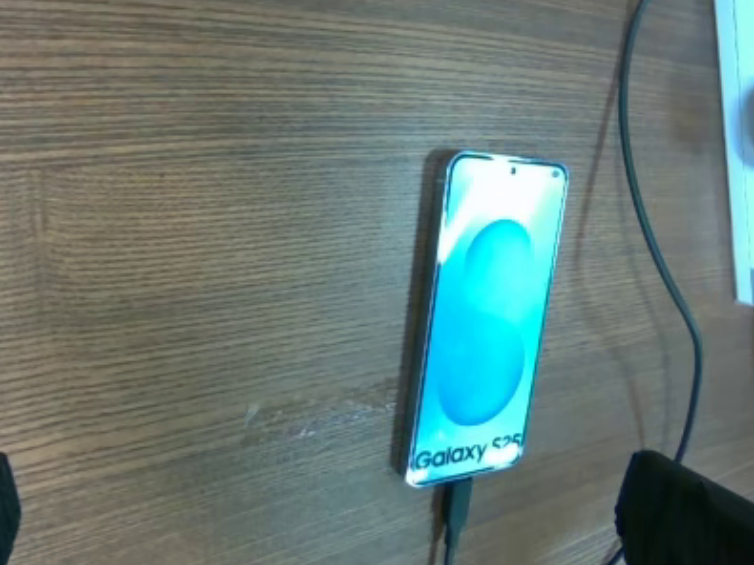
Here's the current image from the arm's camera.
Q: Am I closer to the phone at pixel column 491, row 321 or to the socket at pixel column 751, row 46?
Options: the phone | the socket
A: the phone
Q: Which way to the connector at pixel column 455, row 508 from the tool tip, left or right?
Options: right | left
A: right
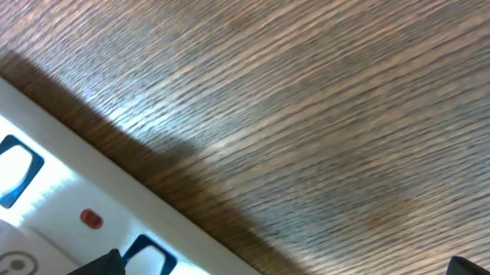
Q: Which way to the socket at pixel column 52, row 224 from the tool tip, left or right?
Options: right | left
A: left
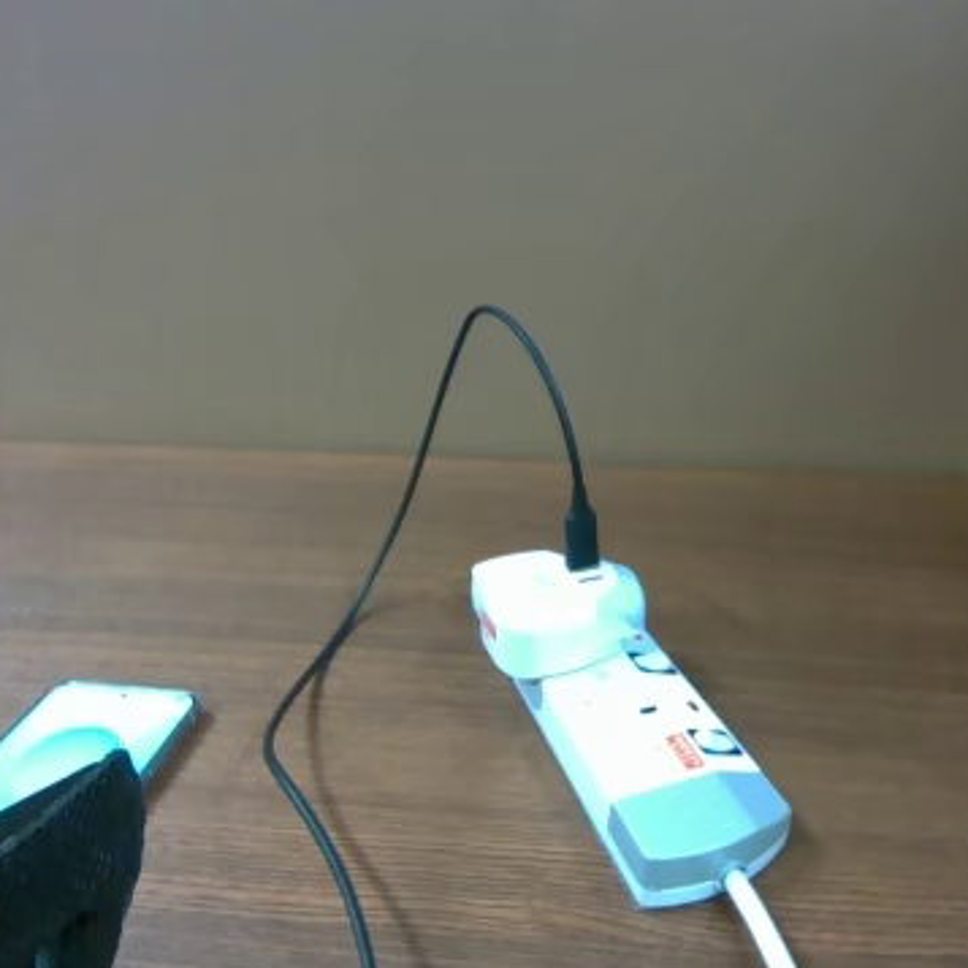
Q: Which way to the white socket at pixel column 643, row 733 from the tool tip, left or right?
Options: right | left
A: right
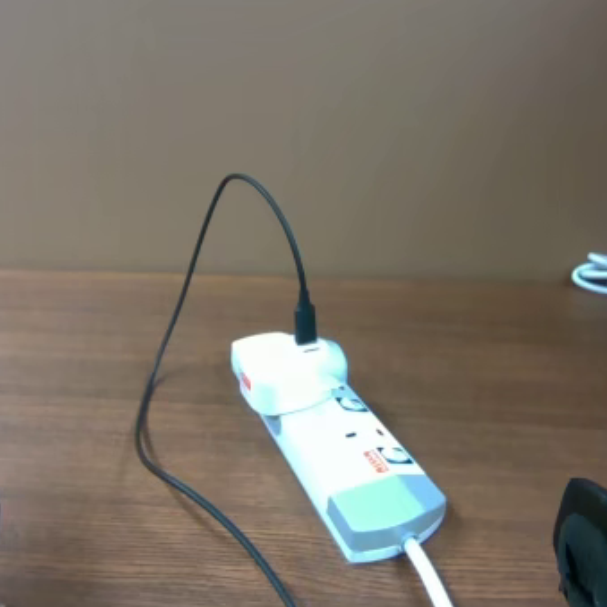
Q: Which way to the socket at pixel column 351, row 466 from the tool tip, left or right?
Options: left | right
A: right
